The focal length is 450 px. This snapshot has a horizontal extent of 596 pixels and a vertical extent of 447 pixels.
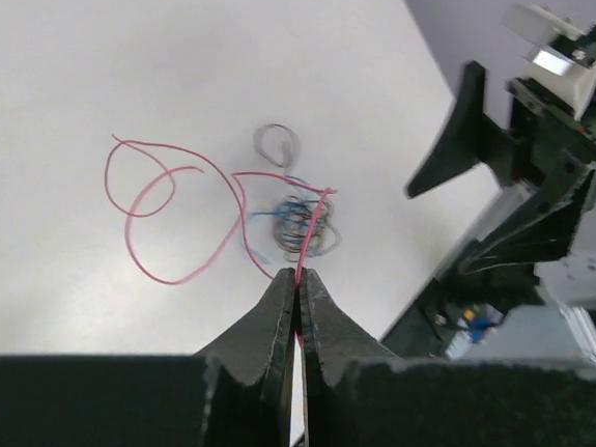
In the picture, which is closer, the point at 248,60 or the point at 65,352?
the point at 65,352

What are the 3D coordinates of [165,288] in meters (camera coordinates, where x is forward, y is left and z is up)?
(0.450, 0.132, -0.065)

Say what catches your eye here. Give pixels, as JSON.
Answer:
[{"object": "red cable", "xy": [160, 207]}]

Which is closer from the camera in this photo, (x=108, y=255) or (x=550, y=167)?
(x=550, y=167)

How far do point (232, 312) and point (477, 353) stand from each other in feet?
1.423

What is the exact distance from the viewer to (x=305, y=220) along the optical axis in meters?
0.562

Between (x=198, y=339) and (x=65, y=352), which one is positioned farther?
(x=198, y=339)

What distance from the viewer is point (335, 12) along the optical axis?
657 millimetres

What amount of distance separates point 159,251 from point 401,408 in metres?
0.447

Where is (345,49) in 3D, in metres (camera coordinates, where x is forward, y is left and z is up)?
(0.655, -0.070, 0.255)

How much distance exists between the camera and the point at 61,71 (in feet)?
1.408

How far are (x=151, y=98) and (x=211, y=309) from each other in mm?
231

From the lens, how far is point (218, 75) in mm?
527

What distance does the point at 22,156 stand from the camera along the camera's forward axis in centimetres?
39.8

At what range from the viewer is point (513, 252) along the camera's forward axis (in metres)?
0.326

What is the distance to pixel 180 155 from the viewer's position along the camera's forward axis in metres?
0.484

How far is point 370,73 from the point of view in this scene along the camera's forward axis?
676mm

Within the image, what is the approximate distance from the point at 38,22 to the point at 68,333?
29.1cm
